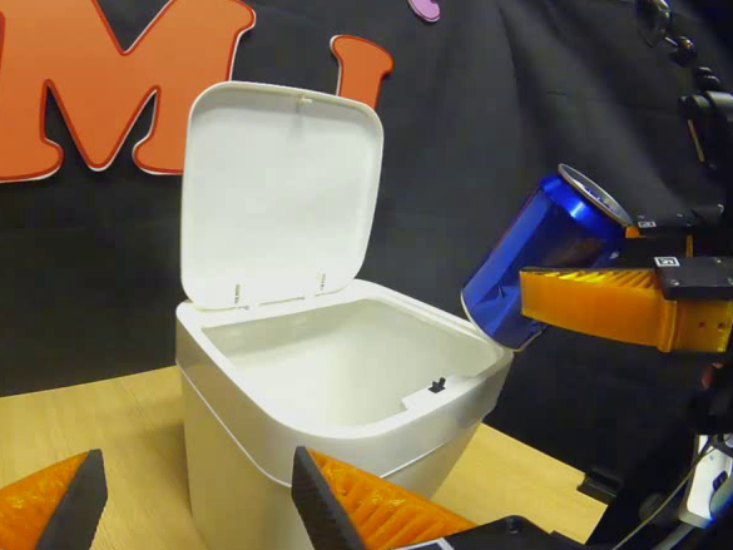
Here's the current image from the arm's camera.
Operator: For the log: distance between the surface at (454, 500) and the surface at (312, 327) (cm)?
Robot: 34.8
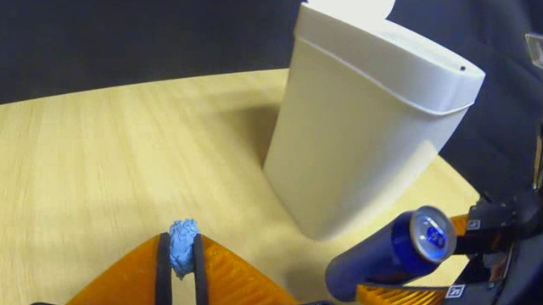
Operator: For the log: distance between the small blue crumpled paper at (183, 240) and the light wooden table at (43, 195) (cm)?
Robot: 35.0
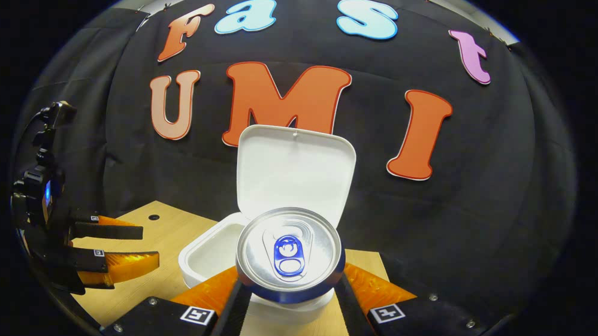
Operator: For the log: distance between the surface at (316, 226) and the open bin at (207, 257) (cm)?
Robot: 22.2
